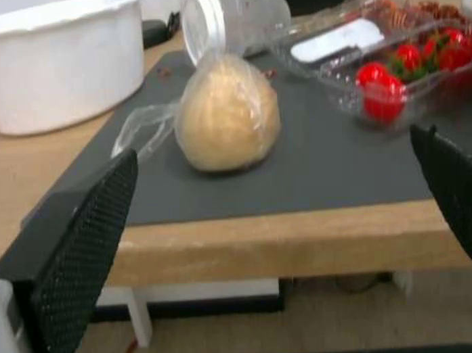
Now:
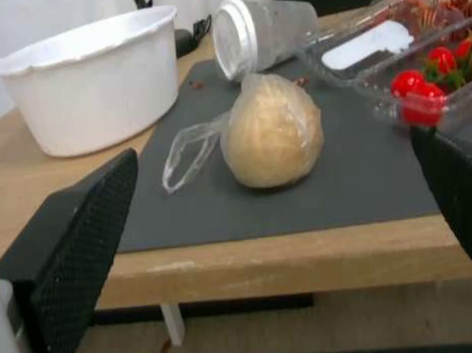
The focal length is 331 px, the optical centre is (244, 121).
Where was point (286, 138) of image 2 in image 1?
[238, 119]
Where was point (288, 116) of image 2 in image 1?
[241, 95]
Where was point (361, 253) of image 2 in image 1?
[308, 239]
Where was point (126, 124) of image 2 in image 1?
[84, 104]
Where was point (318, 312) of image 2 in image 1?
[289, 316]
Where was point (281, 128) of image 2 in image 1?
[233, 107]
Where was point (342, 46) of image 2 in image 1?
[312, 40]
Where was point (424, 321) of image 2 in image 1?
[393, 329]
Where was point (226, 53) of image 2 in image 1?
[194, 40]
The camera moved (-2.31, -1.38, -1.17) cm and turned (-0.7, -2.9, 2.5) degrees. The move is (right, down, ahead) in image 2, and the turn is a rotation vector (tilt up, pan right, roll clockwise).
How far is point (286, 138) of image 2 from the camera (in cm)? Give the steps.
Same point in image 1: (238, 119)
Lens distortion: small
With the camera's turn undone = (238, 119) rotated by (0.7, 2.9, -2.5) degrees = (255, 115)
Shift in x = 255 - 286 = -31 px
Pixels from centre = 255 - 244 = 11 px
Depth = (focal length * move right - pixels from centre * move ahead) / shift = (331 * (-2.31) - 11 * (-1.17)) / (-31) = (-764.61 - (-12.87)) / (-31) = -751.74 / (-31) = 24.2 cm
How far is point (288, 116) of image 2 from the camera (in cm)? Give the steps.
Same point in image 1: (241, 95)
Lens distortion: small, but non-square pixels can throw off triangulation
Depth by eye ~ 24.1 cm
